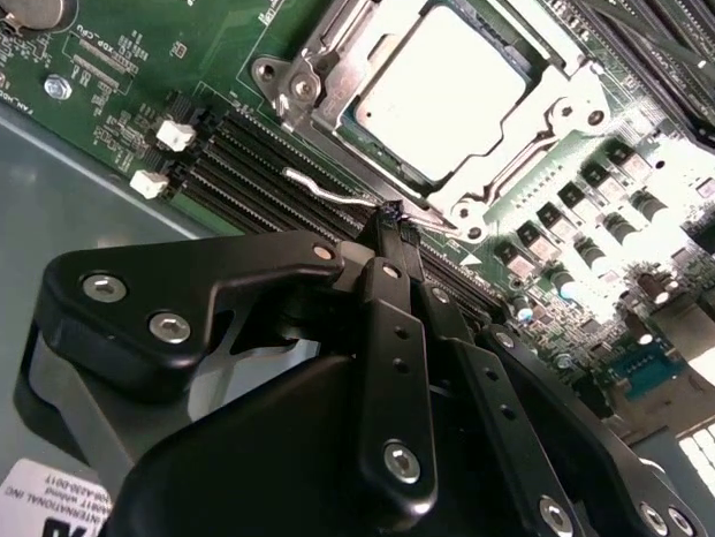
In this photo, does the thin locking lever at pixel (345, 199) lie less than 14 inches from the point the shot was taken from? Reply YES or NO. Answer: YES.
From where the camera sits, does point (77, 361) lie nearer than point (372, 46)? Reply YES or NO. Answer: YES.
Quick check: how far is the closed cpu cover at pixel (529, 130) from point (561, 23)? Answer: Straight line: 1.2 inches.
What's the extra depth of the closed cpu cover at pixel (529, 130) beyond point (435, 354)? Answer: The gap is 1.7 inches.
